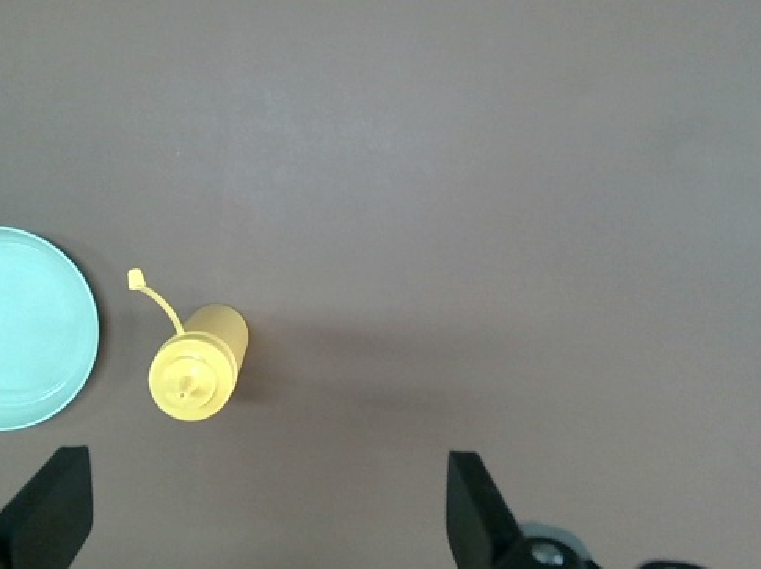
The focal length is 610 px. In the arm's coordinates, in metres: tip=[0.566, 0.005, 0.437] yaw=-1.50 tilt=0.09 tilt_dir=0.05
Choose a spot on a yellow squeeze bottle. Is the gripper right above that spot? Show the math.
Yellow squeeze bottle: pixel (196, 367)
Spot straight below the gripper: (299, 294)
Error right in the image ~ -0.072 m
Error up in the image ~ -0.033 m
Image right, in the arm's axes = (cos(yaw), sin(yaw)) = (cos(-1.50), sin(-1.50)) = (0.071, -0.997)
Image up, in the arm's axes = (-sin(yaw), cos(yaw)) = (0.997, 0.071)
Move = error right * image right + error up * image up = -0.072 * (0.071, -0.997) + (-0.033) * (0.997, 0.071) = (-0.038, 0.069) m
Goal = tip + move = (0.566, 0.005) + (-0.038, 0.069) = (0.528, 0.074) m
Length of the move = sqrt((-0.038)**2 + 0.069**2) = 0.079 m
Lined up (within 0.02 m)? 0.079 >= 0.02, so no
